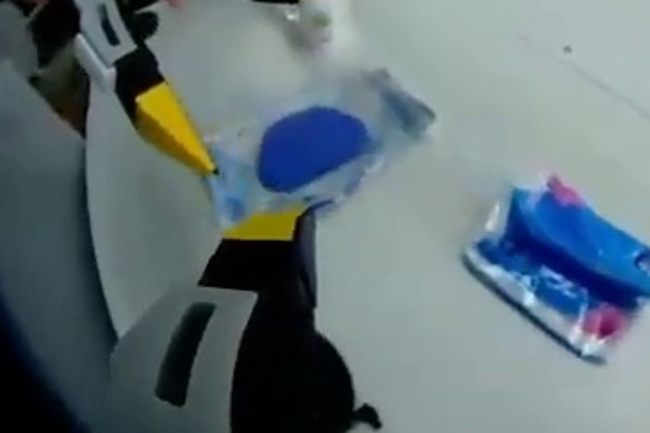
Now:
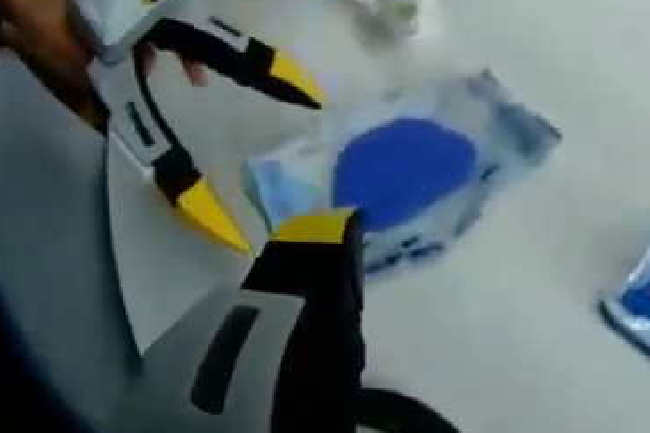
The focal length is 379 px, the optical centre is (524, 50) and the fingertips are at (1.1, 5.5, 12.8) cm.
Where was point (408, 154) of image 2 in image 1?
[314, 134]
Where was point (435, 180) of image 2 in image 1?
[332, 153]
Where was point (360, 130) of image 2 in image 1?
[280, 116]
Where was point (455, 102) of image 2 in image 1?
[354, 93]
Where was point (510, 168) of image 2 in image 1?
[394, 143]
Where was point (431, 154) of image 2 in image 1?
[331, 133]
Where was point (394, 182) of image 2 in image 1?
[301, 155]
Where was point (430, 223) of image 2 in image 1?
[325, 186]
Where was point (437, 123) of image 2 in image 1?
[338, 110]
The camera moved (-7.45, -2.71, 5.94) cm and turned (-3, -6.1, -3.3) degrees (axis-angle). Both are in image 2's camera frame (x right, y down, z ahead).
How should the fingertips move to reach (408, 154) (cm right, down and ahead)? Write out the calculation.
In image 1: (314, 134)
Lens distortion: too large to triangulate
Estimated depth ≈ 25.5 cm
Right of the camera ≈ -8.3 cm
Down from the camera ≈ 7.4 cm
Offset = (right, down, depth) - fingertips = (-8.3, 7.4, 25.5) - (1.1, 5.5, 12.8) = (-9.4, 1.9, 12.7) cm
If I closed now, would that point be between the fingertips? no
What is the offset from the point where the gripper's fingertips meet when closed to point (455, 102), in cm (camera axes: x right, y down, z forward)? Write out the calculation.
In image 1: (354, 93)
Lens distortion: too large to triangulate
Estimated depth ≈ 30.2 cm
Right of the camera ≈ -5.7 cm
Down from the camera ≈ 4.2 cm
Offset = (right, down, depth) - fingertips = (-5.7, 4.2, 30.2) - (1.1, 5.5, 12.8) = (-6.8, -1.3, 17.4) cm
If I closed now, would that point be between the fingertips? no
